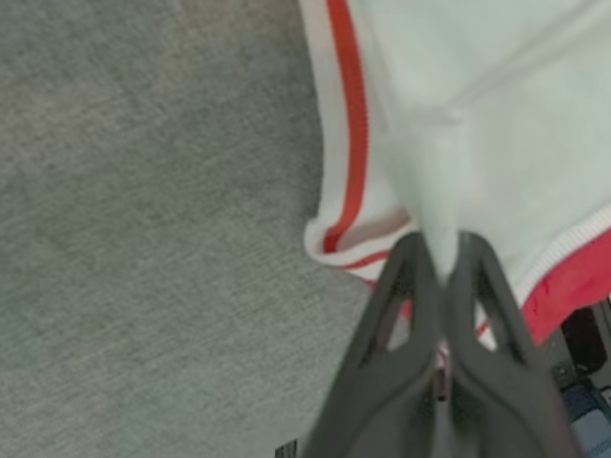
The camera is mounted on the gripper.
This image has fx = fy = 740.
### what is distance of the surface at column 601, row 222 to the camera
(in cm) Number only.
14.6

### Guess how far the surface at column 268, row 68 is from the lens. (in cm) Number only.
12.8

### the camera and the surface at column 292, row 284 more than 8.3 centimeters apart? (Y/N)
Y.

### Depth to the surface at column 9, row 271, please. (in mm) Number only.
141

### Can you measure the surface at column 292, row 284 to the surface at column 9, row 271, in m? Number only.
0.053

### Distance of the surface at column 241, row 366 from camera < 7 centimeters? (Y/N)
N.

